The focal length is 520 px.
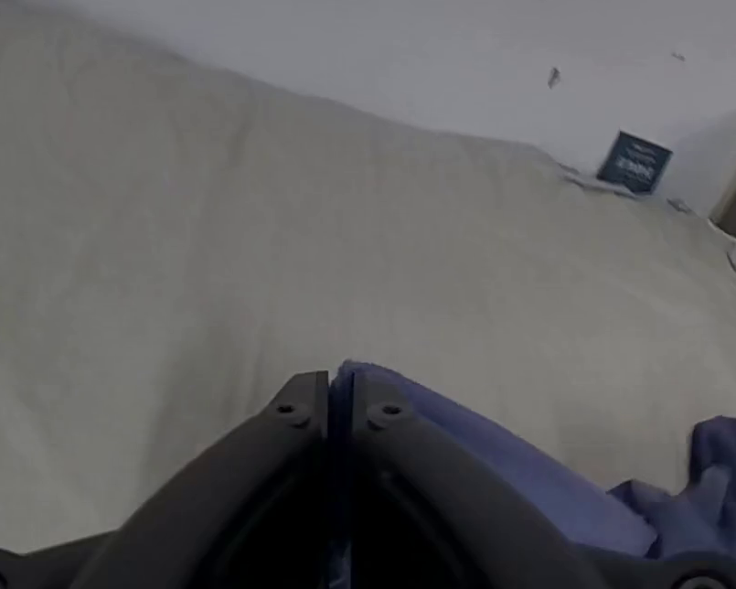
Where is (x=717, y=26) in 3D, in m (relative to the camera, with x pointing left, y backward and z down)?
(-0.812, -0.893, -0.545)

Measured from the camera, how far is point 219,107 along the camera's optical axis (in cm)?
79.8

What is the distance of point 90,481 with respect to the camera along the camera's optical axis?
35.9cm

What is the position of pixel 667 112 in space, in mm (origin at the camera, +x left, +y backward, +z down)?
(-720, -1047, -388)

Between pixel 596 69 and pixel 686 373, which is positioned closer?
pixel 686 373

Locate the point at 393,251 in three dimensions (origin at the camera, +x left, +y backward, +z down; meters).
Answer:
(-0.033, -0.678, -0.056)

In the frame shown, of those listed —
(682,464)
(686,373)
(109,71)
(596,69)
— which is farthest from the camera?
(596,69)

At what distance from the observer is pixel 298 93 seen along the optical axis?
94.6 cm

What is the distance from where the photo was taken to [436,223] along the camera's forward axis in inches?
29.90

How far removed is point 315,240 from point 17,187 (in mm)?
372

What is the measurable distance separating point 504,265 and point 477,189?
19.8cm

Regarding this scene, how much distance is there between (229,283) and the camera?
21.45 inches

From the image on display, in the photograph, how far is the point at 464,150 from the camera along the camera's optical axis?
0.985 m

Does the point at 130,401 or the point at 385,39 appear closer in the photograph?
the point at 130,401

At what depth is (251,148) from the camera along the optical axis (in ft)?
2.435

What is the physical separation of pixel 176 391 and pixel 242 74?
775 millimetres

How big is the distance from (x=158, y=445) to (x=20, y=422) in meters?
0.116

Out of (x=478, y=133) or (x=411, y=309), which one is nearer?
(x=411, y=309)

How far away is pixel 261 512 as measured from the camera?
7.7 cm

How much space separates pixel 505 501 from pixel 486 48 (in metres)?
1.045

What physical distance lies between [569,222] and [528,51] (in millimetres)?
372

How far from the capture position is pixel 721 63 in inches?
37.63

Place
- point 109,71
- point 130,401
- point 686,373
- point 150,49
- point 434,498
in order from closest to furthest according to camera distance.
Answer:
point 434,498 < point 130,401 < point 686,373 < point 109,71 < point 150,49
